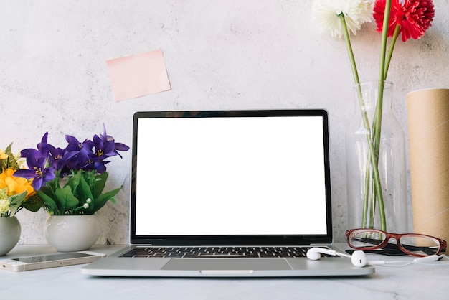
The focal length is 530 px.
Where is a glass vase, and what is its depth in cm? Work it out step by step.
Location: (376, 163)
Edge pixels: (371, 81), (380, 229)
Size in pixels = √((380 - 371)² + (229 - 81)²) = 148 px
Physical size ≈ 22.4 cm
Depth = focal length × physical size / size in pixels = 530 × 22.4 / 148 = 80.2 cm
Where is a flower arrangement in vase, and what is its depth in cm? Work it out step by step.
Location: (72, 186)
Edge pixels: (67, 250), (74, 138)
Size in pixels = √((74 - 67)² + (250 - 138)²) = 112 px
Physical size ≈ 16.9 cm
Depth = focal length × physical size / size in pixels = 530 × 16.9 / 112 = 80.0 cm
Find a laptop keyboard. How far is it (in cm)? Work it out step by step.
Location: (216, 252)
Edge pixels: (120, 256), (310, 247)
Size in pixels = √((310 - 120)² + (256 - 247)²) = 190 px
Physical size ≈ 26.4 cm
Depth = focal length × physical size / size in pixels = 530 × 26.4 / 190 = 73.6 cm
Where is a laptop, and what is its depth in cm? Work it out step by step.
Location: (227, 195)
Edge pixels: (130, 206), (328, 186)
Size in pixels = √((328 - 130)² + (206 - 186)²) = 199 px
Physical size ≈ 30.3 cm
Depth = focal length × physical size / size in pixels = 530 × 30.3 / 199 = 80.7 cm
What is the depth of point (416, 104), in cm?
77.3
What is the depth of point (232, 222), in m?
0.79
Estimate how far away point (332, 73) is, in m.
0.91
